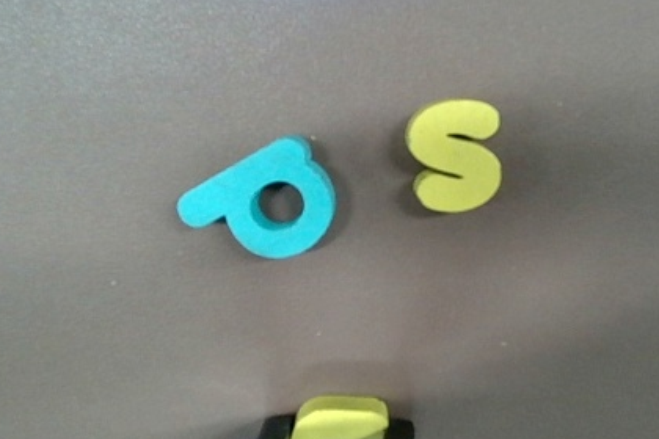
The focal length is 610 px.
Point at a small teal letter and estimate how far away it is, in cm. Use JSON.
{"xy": [228, 196], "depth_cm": 13.4}
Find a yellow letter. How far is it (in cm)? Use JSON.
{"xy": [462, 179], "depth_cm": 13.4}
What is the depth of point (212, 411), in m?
0.157
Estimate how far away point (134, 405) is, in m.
0.156
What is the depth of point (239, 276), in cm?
14.7
